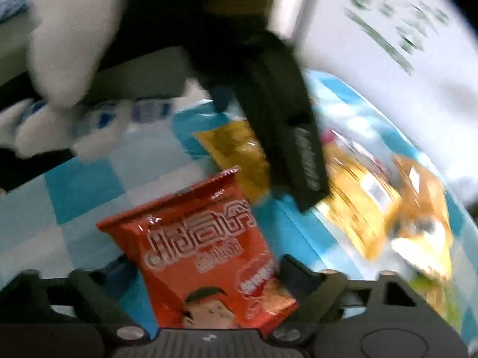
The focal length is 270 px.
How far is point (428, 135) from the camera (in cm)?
27.1
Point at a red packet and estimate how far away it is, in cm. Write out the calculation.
Location: (198, 245)
Edge pixels: (148, 292), (266, 242)
Size in the image = sqrt((266 - 148)^2 + (292 - 242)^2) = 128 px
Real size: about 6.1 cm
Depth = focal length * real size / size in the image = 270 * 6.1 / 128 = 12.9 cm
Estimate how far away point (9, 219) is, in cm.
15.2
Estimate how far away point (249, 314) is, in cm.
11.8
